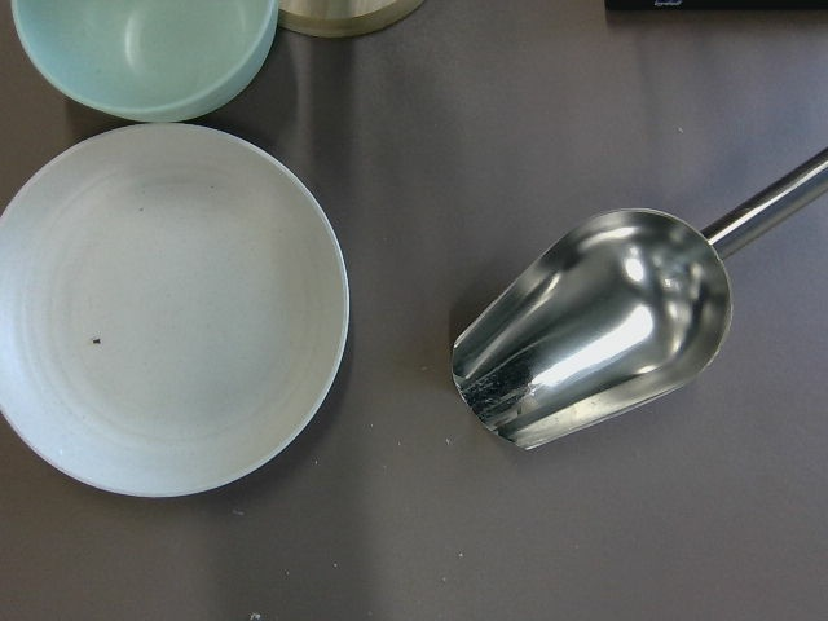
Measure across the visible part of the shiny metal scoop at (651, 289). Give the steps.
True span: about 9.7 cm
Endpoints: (618, 211), (689, 380)
Span in the image = sqrt((689 - 618)^2 + (380 - 211)^2) = 183 px
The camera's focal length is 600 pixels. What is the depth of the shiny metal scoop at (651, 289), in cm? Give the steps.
Distance from the camera = focal length * true span / span in the image = 600 * 9.7 / 183 = 31.8 cm
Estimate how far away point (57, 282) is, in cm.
34.5
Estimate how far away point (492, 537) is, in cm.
33.8
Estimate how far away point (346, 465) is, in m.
0.341
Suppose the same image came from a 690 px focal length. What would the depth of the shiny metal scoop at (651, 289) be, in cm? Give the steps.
Distance from the camera = focal length * true span / span in the image = 690 * 9.7 / 183 = 36.6 cm
